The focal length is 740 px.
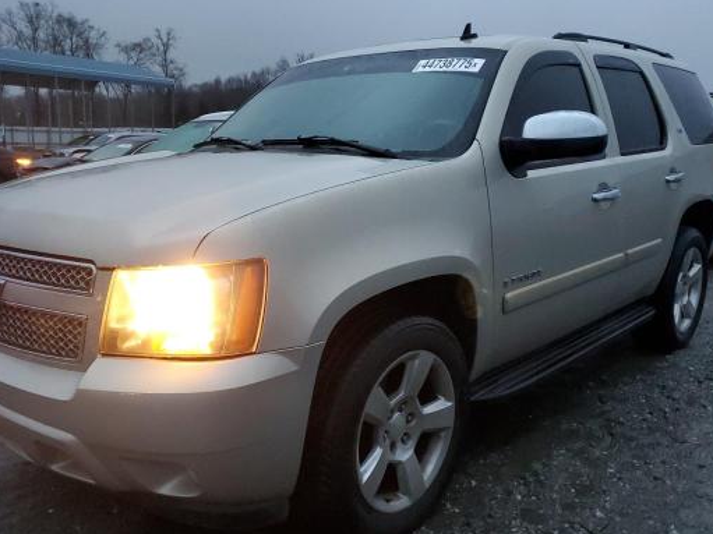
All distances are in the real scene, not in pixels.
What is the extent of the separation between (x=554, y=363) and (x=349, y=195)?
1.47 metres

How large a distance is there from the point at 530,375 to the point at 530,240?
0.57 metres

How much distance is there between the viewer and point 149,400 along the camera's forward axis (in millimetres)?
1893

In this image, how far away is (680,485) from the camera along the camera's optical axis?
3.01 m

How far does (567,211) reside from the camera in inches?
125

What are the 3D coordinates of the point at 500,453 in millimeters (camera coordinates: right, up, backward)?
(638, -831, -3296)

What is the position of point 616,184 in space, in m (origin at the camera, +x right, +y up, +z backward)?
(1.23, 0.39, -3.57)

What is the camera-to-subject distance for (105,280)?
199 centimetres

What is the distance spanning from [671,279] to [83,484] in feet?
11.6

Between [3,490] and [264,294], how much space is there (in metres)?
1.70

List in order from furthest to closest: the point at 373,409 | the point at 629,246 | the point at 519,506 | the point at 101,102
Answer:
the point at 101,102
the point at 629,246
the point at 519,506
the point at 373,409

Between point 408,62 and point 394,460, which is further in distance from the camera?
point 408,62

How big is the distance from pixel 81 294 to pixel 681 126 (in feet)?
12.2

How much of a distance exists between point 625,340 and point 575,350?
1816 millimetres

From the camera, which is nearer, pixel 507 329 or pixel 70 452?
pixel 70 452

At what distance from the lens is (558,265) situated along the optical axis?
316 centimetres

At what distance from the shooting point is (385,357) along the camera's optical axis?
7.65 feet

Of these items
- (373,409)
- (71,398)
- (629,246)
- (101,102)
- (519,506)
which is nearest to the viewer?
(71,398)

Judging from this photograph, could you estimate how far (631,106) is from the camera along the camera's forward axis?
400 centimetres

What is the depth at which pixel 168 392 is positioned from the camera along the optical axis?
189cm

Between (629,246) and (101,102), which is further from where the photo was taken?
(101,102)

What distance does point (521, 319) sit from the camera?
300cm

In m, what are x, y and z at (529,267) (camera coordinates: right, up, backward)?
(0.69, 0.00, -2.97)
